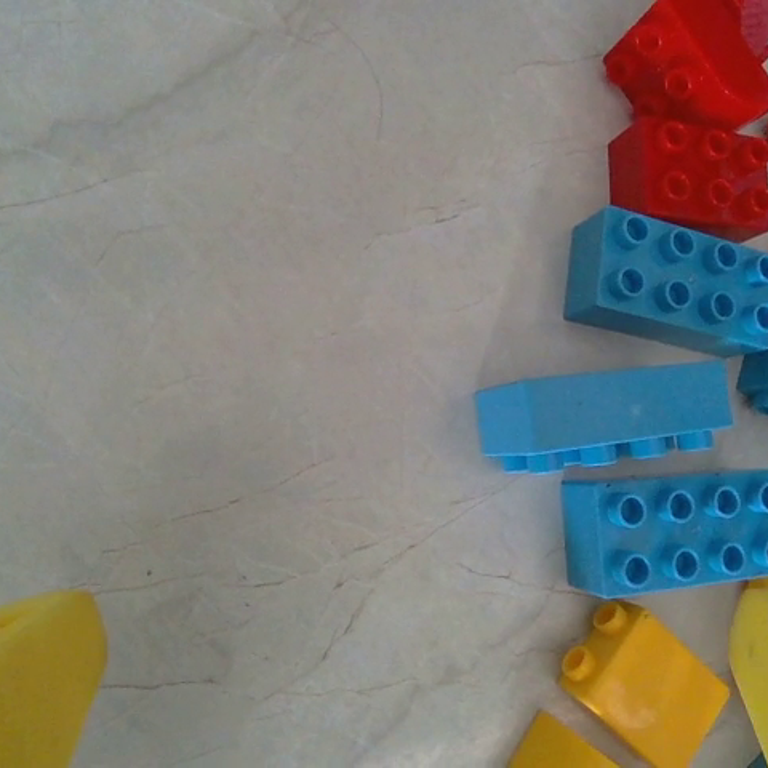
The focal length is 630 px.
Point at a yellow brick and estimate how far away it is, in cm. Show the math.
Location: (640, 680)
Edges: (589, 635), (705, 736)
Span in the image = sqrt((705 - 589)^2 + (736 - 635)^2) = 154 px
True span ≈ 4.2 cm
Depth = focal length * true span / span in the image = 630 * 4.2 / 154 = 17.2 cm
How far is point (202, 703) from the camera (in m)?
0.156
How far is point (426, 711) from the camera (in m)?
0.172
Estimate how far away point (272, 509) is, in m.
0.167
